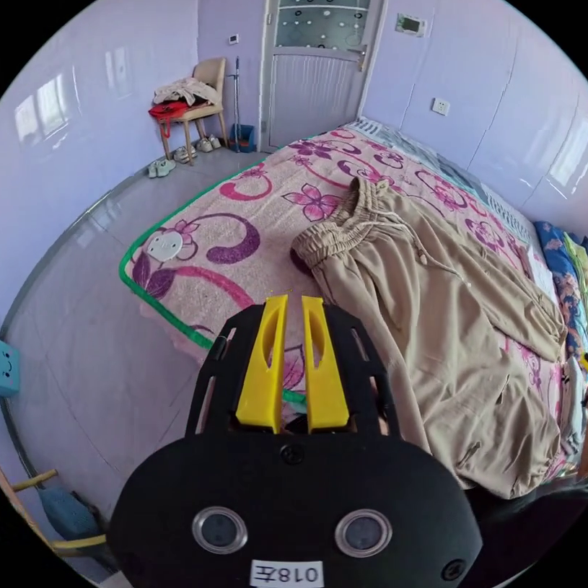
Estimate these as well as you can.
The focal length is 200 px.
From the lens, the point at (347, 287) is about 0.309 meters away.
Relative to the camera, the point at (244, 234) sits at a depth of 0.398 meters.
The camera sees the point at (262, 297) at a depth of 0.332 meters.
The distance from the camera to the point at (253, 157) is 1.982 meters.
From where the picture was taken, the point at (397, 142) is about 1.020 meters away.
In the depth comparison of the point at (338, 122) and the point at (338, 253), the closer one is the point at (338, 253).
